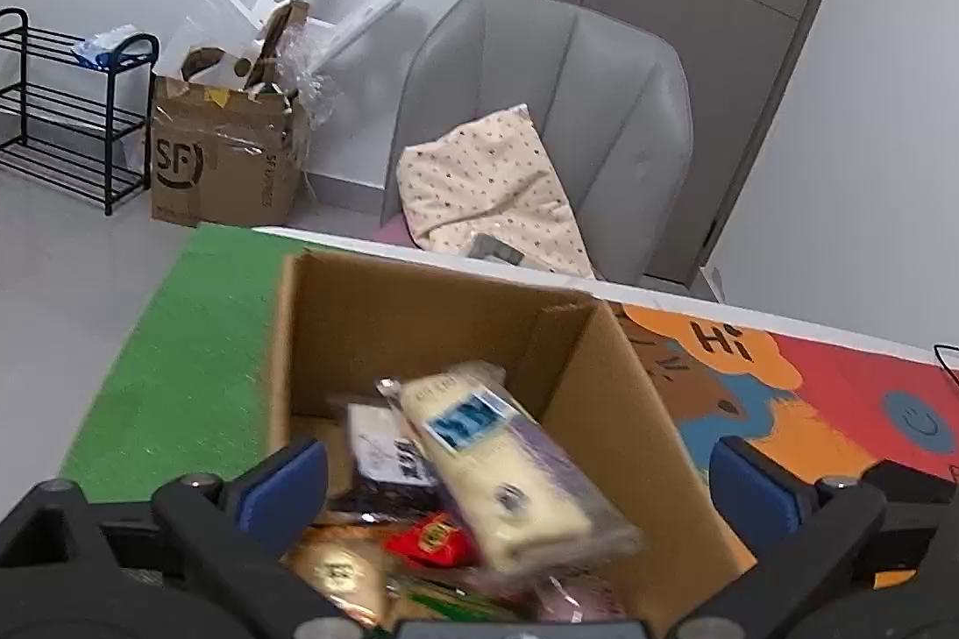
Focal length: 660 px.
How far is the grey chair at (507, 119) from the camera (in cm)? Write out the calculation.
True size ≈ 46.7 cm
Edge pixels: (402, 91), (688, 169)
Apparent size = √((688 - 402)² + (169 - 91)²) = 296 px
Depth = focal length · true size / apparent size = 660 · 46.7 / 296 = 104.1 cm
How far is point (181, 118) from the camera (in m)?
1.514
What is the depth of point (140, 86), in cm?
161.7
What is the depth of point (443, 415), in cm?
28.7
